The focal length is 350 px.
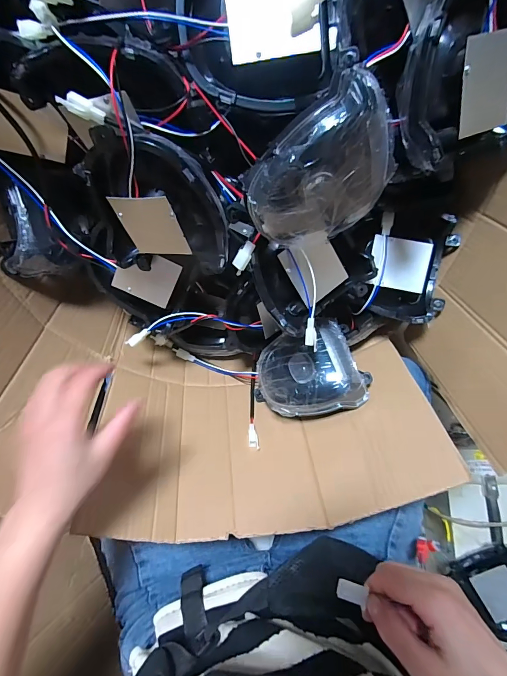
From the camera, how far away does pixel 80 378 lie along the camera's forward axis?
279 millimetres

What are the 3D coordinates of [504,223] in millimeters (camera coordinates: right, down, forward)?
(264, -120, 369)

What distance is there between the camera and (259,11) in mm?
273

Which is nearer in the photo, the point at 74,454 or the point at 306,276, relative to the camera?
the point at 74,454

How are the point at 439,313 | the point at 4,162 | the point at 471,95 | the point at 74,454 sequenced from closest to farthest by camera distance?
the point at 74,454, the point at 471,95, the point at 4,162, the point at 439,313

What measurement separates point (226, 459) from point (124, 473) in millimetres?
122

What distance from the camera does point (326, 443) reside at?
44.9 cm

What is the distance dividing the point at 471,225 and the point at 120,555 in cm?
57.3

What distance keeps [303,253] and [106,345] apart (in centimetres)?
30.8

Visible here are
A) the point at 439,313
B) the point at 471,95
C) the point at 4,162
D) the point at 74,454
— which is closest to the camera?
the point at 74,454

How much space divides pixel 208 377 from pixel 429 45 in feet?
1.474

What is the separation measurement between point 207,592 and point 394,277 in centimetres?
41.4

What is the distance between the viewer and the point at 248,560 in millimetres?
418

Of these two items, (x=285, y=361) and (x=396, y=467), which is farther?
(x=285, y=361)

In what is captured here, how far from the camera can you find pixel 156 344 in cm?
56.4

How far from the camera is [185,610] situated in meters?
0.352

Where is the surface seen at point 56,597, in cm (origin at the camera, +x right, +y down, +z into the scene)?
(-23.8, 31.4, 42.4)

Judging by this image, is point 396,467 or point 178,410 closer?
point 396,467

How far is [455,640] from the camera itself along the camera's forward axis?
0.207 m

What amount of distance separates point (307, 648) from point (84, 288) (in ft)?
1.620

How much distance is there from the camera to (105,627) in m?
0.466

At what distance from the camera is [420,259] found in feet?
1.423

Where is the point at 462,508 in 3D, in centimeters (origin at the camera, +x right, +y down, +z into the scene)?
(38.0, 31.1, 64.0)
